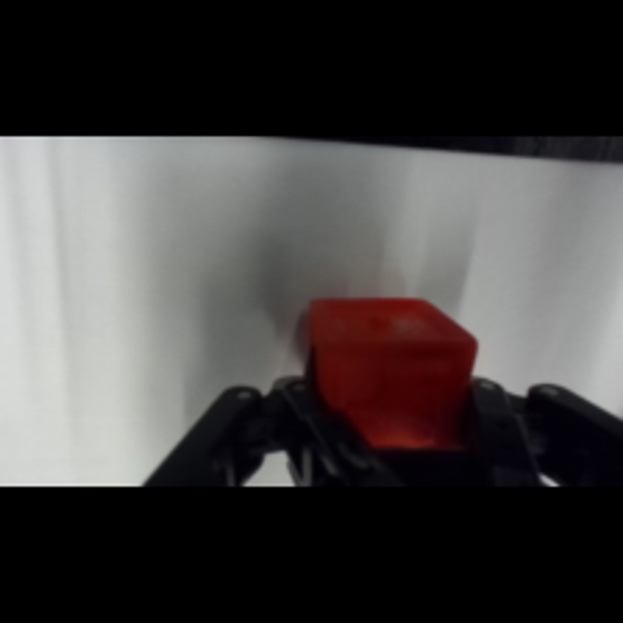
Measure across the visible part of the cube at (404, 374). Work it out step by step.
Actual size ≈ 5.3 cm
Edges: (315, 374), (471, 374)
Size in the image = 471 − 315 = 156 px
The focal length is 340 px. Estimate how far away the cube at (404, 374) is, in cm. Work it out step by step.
Distance from the camera = focal length × actual size ÷ size in the image = 340 × 5.3 ÷ 156 = 11.6 cm
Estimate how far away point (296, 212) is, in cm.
16.3
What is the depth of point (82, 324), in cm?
16.8
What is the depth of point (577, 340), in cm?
19.3
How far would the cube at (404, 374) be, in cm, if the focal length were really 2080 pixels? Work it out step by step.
Distance from the camera = focal length × actual size ÷ size in the image = 2080 × 5.3 ÷ 156 = 70.7 cm
